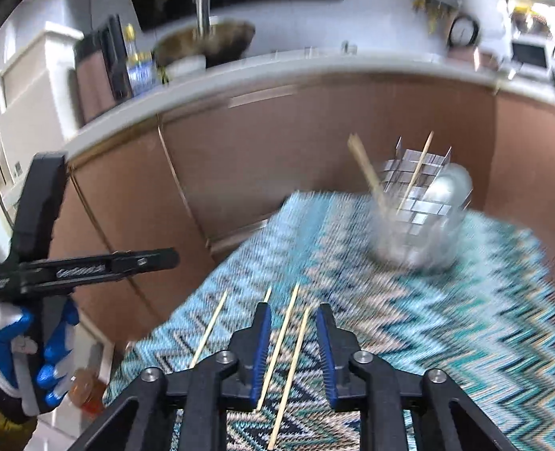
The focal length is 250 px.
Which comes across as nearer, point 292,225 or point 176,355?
point 176,355

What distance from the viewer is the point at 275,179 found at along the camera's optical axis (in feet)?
1.925

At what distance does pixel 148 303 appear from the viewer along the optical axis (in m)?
0.659

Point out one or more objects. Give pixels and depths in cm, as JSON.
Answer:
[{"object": "holder", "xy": [419, 215], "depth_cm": 28.3}, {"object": "white counter", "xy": [328, 66], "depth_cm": 46.8}]

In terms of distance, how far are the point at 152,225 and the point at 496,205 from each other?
1.317 metres

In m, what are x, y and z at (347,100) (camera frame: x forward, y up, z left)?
(0.526, 0.308, -0.163)

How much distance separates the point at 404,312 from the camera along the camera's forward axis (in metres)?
0.269

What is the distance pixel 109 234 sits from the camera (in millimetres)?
525

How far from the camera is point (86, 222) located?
48.9cm

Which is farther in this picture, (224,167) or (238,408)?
(224,167)

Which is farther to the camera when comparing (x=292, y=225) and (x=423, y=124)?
(x=423, y=124)

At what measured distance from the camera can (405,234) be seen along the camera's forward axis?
12.27 inches

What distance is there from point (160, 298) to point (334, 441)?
64.4 cm

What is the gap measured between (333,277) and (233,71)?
443 millimetres

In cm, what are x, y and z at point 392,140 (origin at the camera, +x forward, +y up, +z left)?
(60.8, 24.5, -31.6)

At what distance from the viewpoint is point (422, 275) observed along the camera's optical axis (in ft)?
1.015

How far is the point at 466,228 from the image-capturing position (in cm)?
36.3

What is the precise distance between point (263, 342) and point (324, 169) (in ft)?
1.845
